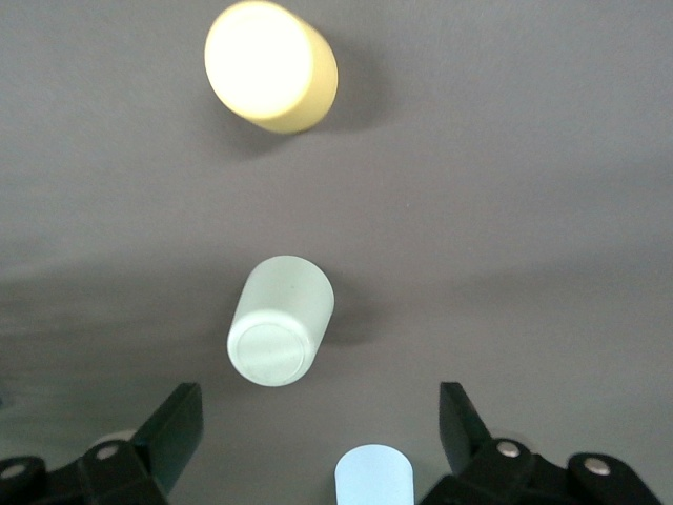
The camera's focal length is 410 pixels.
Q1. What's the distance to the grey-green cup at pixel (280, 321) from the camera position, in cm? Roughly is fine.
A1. 25 cm

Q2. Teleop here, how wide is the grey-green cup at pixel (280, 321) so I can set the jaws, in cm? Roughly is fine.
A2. 6 cm

